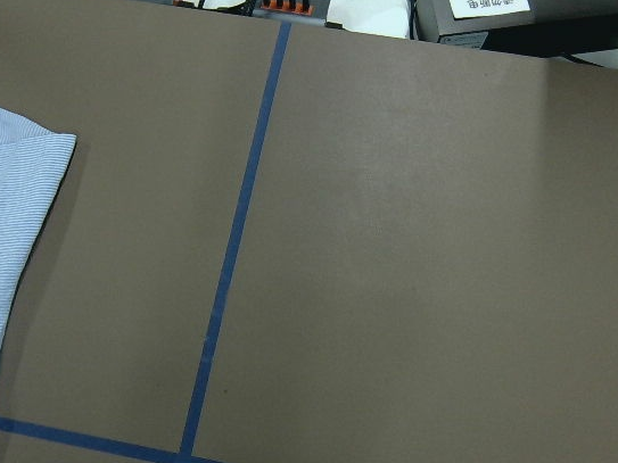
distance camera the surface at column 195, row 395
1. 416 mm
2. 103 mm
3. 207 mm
1
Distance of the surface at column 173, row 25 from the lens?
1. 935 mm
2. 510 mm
2
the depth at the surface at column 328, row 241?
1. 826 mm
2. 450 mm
2
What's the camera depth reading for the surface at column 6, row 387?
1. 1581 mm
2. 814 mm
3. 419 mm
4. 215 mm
3
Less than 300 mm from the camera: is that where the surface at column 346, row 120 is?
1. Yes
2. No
2
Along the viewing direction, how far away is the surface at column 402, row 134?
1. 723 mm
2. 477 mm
2
